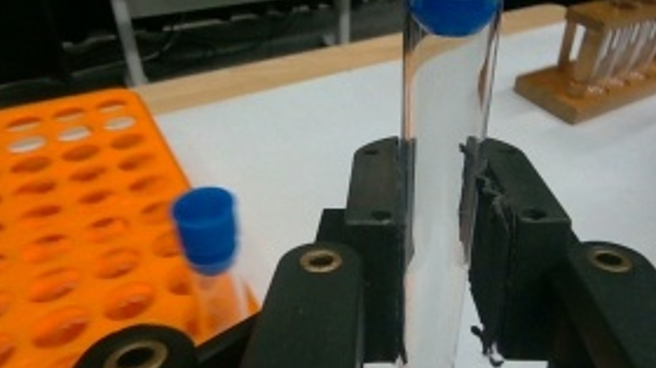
Measured end to end, the blue cap @ (205, 205) is approximately 0.022 meters.
The real width of the blue cap @ (205, 205) is roughly 0.013 meters.
The depth of the blue cap @ (205, 205) is 0.129 meters.
